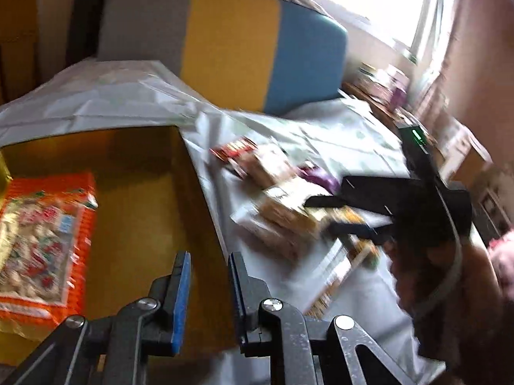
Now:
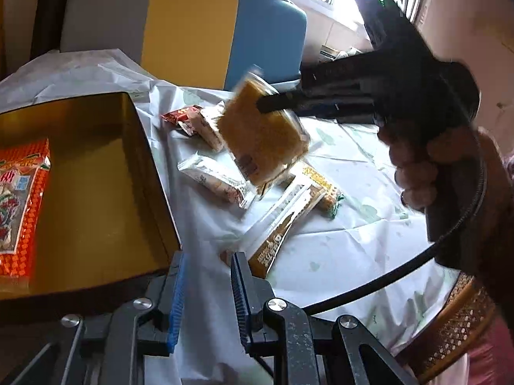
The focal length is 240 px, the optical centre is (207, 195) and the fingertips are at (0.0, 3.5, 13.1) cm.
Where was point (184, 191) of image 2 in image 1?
[238, 242]
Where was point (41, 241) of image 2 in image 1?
[90, 293]
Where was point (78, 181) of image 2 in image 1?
[128, 226]
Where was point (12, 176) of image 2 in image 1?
[54, 214]
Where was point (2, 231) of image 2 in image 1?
[48, 280]
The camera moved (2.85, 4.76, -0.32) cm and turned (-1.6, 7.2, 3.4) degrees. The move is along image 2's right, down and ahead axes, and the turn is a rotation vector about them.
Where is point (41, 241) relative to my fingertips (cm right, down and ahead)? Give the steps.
Match in image 1: (90, 293)
Lens distortion: too large to triangulate
Depth by eye ≈ 17.7 cm
Right of the camera ≈ -15.1 cm
Down from the camera ≈ 4.1 cm
From the fingertips = (right, down, depth) - fingertips = (-15.1, 4.1, 17.7) - (0.0, 3.5, 13.1) = (-15.1, 0.6, 4.6) cm
Between the fingers? no
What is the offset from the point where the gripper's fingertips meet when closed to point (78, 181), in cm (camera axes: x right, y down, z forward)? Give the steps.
Match in image 1: (128, 226)
Lens distortion: too large to triangulate
Depth by eye ≈ 23.7 cm
Right of the camera ≈ -14.2 cm
Down from the camera ≈ -1.6 cm
From the fingertips = (right, down, depth) - fingertips = (-14.2, -1.6, 23.7) - (0.0, 3.5, 13.1) = (-14.2, -5.1, 10.6) cm
Between the fingers? no
